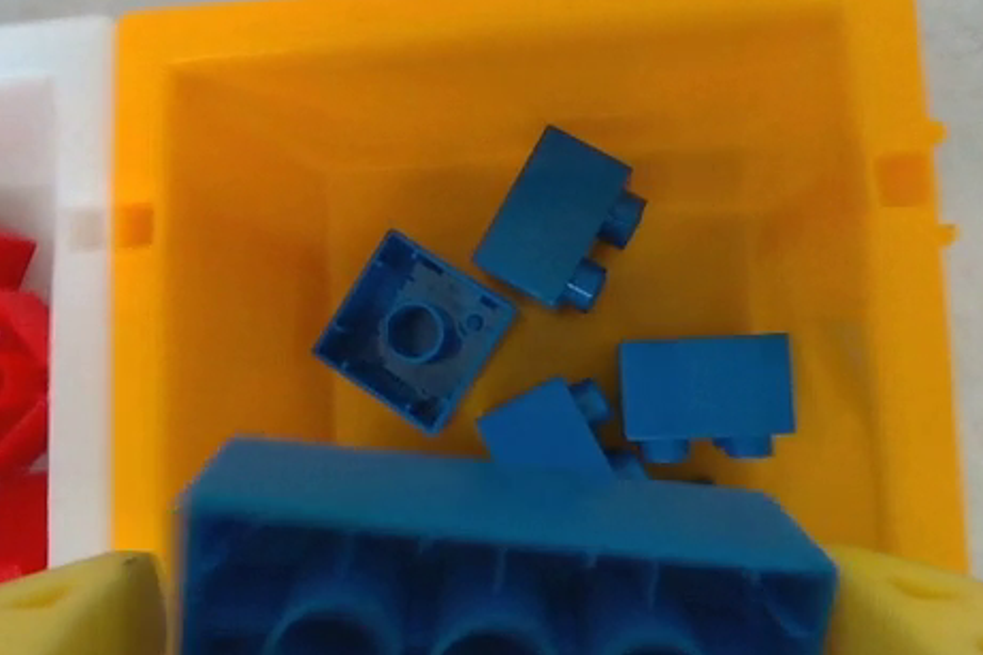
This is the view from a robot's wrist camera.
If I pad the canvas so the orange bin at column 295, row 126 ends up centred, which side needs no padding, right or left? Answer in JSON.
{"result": "right"}
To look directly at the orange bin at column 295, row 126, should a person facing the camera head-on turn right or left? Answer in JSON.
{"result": "right"}
